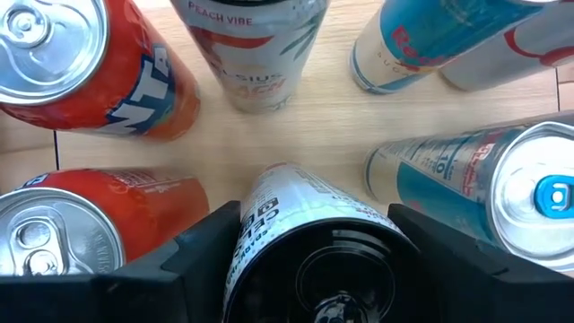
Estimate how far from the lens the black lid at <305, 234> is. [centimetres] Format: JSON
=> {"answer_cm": 7.8}
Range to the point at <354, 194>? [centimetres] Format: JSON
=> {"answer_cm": 22.9}
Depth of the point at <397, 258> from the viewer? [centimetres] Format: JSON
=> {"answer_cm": 8.0}
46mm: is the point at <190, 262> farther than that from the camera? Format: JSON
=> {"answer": true}
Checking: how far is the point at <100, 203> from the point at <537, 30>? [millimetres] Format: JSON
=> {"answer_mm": 218}
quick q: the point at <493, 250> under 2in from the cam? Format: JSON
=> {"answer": false}
